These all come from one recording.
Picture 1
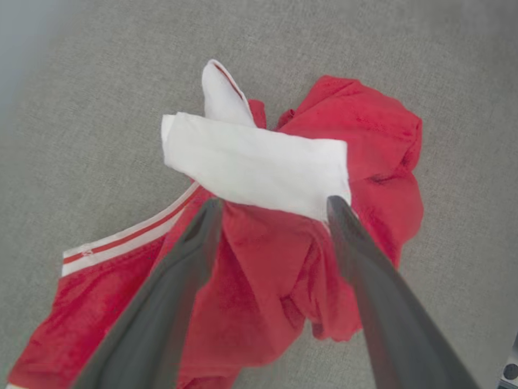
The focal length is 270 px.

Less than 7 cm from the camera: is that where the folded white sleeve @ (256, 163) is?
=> No.
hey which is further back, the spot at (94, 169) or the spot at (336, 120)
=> spot at (94, 169)
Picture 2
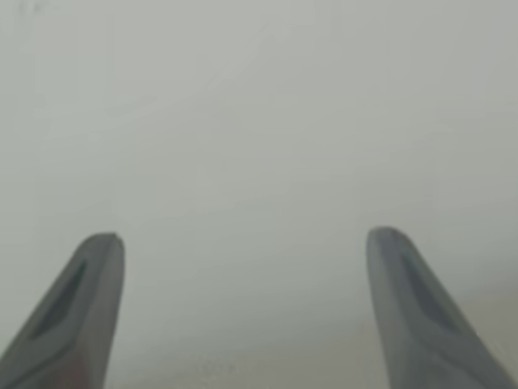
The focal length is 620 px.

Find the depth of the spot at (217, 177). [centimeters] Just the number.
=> 57.5
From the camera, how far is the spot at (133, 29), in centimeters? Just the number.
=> 52.1
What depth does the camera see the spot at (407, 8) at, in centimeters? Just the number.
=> 56.1
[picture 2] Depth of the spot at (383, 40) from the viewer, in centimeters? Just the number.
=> 56.5
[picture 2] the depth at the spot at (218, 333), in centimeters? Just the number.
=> 62.4
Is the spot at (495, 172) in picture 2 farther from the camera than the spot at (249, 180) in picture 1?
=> Yes.
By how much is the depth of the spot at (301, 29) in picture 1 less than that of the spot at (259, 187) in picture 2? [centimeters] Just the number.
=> 36.6
